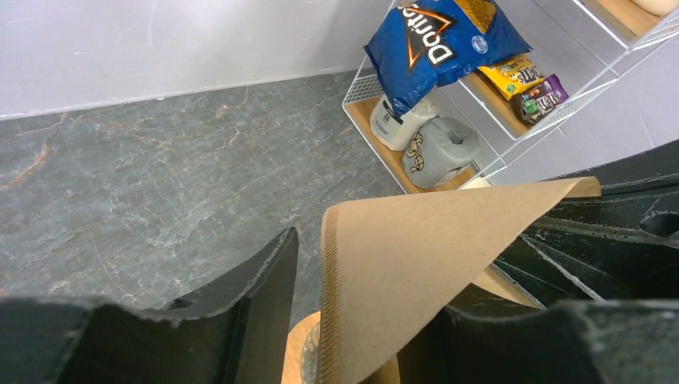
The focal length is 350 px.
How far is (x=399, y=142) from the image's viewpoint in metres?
0.695

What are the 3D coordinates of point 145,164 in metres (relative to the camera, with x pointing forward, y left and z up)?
(0.545, 0.317, 0.045)

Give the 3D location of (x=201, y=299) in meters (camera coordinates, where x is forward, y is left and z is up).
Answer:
(0.077, 0.032, -0.024)

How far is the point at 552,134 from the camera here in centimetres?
68.0

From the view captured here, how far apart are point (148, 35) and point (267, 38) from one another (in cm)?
19.8

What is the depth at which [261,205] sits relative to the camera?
22.66 inches

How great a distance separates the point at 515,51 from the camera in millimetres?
555

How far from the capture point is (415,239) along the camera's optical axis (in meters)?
0.099

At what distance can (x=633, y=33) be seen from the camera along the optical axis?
0.351 meters

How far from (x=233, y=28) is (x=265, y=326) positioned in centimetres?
61.7

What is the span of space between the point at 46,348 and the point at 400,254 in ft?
0.258

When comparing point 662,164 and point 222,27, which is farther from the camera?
point 222,27

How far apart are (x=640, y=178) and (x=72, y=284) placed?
22.11 inches

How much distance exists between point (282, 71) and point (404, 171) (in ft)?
1.089

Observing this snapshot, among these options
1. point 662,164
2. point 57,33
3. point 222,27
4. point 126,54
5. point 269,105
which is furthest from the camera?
point 269,105

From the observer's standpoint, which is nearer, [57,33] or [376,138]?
[57,33]

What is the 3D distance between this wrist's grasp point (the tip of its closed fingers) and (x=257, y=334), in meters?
0.079

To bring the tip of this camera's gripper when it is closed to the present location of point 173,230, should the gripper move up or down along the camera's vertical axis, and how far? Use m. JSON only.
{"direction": "down", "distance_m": 0.038}

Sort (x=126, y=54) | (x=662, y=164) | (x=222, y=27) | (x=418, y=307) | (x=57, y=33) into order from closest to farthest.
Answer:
(x=418, y=307) < (x=662, y=164) < (x=57, y=33) < (x=126, y=54) < (x=222, y=27)

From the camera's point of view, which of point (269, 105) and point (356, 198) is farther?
point (269, 105)

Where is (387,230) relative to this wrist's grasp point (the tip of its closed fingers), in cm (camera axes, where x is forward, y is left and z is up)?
(-4.4, -1.5, 0.7)

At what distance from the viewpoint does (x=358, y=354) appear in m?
0.085

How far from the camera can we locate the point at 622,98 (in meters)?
0.574

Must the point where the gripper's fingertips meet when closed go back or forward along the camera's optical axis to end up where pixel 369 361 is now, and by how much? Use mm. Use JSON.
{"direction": "back", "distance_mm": 67}

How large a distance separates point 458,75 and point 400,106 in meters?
0.094

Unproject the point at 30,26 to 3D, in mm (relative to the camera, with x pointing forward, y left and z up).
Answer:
(439, 402, 212)

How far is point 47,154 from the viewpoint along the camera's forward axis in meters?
0.504
